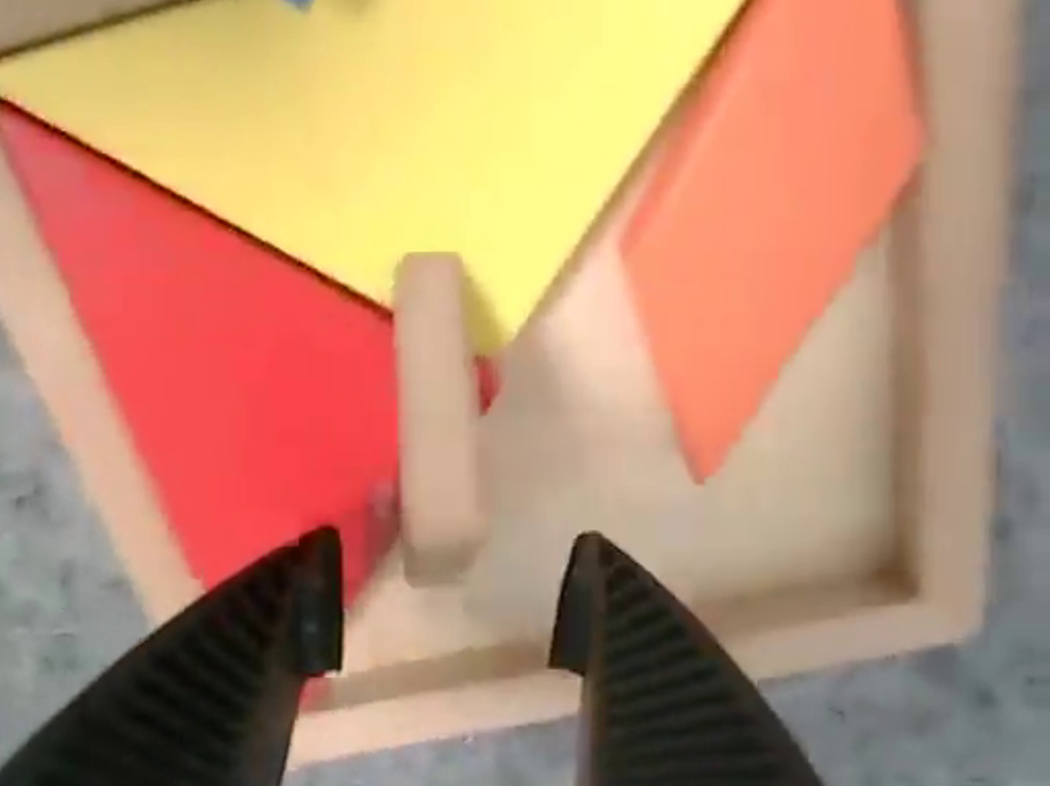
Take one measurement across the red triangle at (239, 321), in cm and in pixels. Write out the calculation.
Actual span: about 3.3 cm
Edges: (104, 380), (330, 283)
Apparent span = sqrt((330 - 104)^2 + (380 - 283)^2) = 246 px
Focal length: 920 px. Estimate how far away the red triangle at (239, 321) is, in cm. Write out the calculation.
Depth = focal length * actual span / apparent span = 920 * 3.3 / 246 = 12.3 cm
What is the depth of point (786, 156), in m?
0.110
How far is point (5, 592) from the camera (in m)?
0.147
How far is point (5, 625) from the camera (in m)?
0.150
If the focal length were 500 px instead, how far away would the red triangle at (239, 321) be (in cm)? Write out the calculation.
Depth = focal length * actual span / apparent span = 500 * 3.3 / 246 = 6.7 cm
